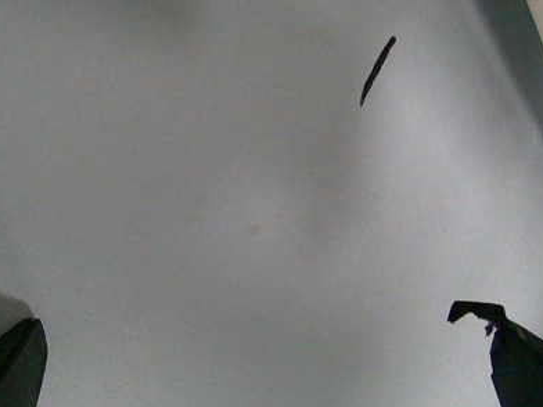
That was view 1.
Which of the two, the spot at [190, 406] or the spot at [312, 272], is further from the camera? the spot at [312, 272]
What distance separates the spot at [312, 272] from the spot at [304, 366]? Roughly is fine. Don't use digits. thirty millimetres
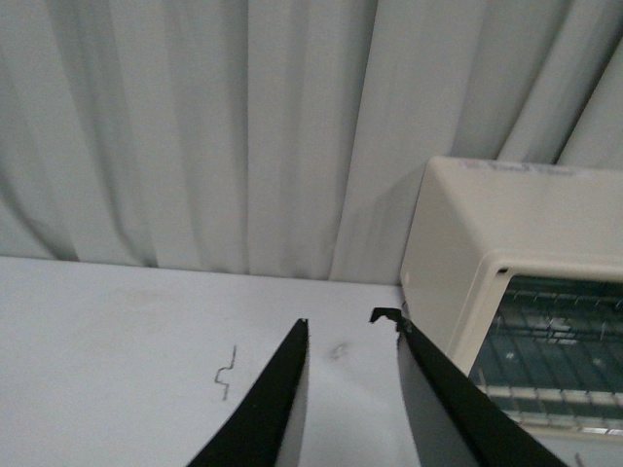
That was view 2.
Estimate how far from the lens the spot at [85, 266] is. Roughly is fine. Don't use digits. five hundred sixty-seven millimetres
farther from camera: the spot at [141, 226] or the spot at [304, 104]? the spot at [141, 226]
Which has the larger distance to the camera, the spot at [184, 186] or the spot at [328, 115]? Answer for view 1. the spot at [328, 115]
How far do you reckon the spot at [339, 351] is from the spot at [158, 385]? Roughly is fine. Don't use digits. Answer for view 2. two hundred four millimetres
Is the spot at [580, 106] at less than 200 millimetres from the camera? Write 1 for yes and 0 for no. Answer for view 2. 0
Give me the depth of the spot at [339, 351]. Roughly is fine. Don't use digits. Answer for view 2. four hundred sixty-three millimetres
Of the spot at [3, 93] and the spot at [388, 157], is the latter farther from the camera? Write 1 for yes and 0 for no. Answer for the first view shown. 1
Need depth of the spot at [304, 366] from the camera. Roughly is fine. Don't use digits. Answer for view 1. one hundred sixty-six millimetres
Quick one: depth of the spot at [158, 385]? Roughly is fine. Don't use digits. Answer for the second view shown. four hundred eleven millimetres
